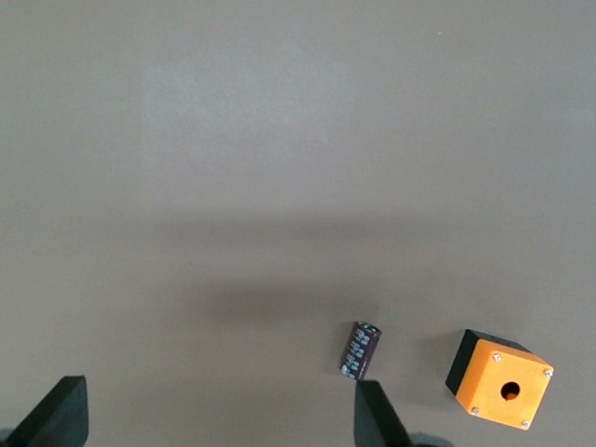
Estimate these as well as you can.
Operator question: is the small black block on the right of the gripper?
Yes.

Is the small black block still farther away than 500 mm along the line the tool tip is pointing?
No.

